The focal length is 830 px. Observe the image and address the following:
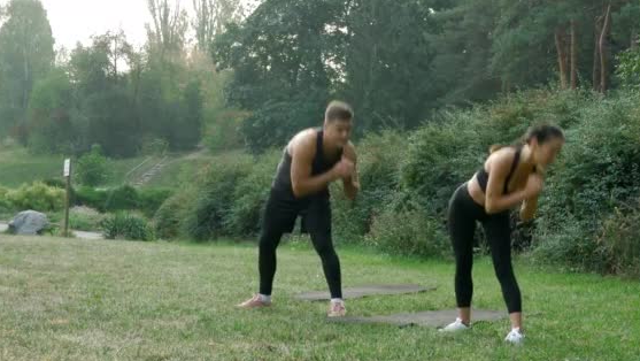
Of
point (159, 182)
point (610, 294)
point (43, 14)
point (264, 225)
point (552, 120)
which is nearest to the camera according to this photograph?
point (264, 225)

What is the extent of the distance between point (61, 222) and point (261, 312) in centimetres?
2704

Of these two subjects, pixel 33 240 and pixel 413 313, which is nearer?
pixel 413 313

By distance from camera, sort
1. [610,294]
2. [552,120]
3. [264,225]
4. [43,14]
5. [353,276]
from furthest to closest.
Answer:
1. [43,14]
2. [552,120]
3. [353,276]
4. [610,294]
5. [264,225]

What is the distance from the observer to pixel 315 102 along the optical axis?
44.4m

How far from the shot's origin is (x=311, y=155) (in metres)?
6.80

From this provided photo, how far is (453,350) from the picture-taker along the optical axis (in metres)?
5.42

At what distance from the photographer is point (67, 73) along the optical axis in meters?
65.0

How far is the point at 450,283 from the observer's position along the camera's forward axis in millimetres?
10636

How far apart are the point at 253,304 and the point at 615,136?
297 inches

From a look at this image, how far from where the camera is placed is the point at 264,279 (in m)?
7.49

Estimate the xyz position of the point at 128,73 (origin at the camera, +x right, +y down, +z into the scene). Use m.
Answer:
(-14.65, -8.20, 63.19)

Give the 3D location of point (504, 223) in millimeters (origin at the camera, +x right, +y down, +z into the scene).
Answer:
(1352, 315, 6035)

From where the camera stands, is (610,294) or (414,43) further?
(414,43)

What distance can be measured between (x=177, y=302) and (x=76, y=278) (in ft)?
8.31

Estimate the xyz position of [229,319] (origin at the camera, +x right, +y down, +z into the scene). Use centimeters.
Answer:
(-73, 111, 664)

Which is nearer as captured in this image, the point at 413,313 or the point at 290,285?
the point at 413,313

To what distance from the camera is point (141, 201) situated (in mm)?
42422

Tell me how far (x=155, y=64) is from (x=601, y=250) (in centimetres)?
5606

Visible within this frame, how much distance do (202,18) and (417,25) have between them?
88.8 feet

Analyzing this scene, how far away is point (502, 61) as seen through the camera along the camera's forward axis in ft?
111

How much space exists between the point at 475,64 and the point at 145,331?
35146 mm

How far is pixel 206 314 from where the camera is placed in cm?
688
